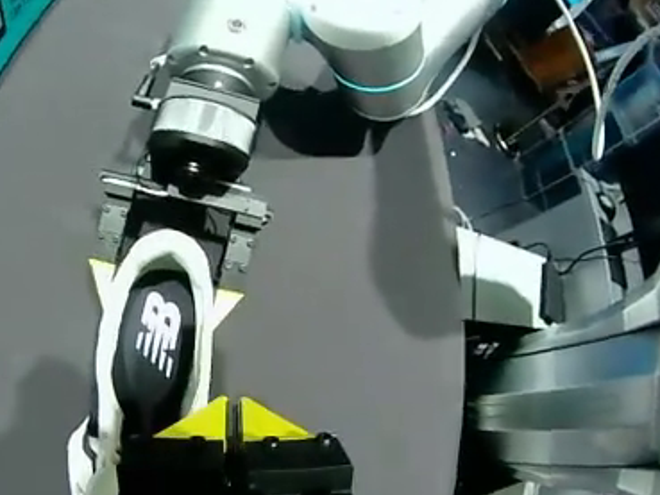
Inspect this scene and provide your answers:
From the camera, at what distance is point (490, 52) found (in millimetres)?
2698

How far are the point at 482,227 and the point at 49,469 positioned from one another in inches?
73.31

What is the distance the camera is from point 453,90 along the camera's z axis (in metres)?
2.090

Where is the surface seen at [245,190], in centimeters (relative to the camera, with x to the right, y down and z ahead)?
(-6.2, -4.3, 27.4)

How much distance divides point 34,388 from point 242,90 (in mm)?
297

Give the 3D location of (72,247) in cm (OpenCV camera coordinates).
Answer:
(-22.3, -0.2, 27.6)

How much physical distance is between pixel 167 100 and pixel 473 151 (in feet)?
6.642

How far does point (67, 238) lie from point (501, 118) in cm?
259.3

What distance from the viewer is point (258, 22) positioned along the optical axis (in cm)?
25.2

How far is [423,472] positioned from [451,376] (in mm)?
119

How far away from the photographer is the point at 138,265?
206mm

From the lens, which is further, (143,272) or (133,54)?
(133,54)

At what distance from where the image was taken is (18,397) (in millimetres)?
213

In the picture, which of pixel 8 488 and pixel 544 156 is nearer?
pixel 8 488

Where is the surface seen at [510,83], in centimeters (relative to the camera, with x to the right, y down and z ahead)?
(153.1, -131.5, 263.3)

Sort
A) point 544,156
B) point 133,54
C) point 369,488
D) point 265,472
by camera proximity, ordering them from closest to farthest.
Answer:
point 265,472 < point 369,488 < point 133,54 < point 544,156

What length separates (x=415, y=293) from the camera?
0.435 meters

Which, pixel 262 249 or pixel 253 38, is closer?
pixel 253 38

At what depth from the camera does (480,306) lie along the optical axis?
2.623 feet

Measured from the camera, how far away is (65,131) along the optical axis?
0.303 metres

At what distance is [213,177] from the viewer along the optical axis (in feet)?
0.791

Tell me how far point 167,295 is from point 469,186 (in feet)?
5.931

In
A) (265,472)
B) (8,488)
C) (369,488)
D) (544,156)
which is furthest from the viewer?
(544,156)
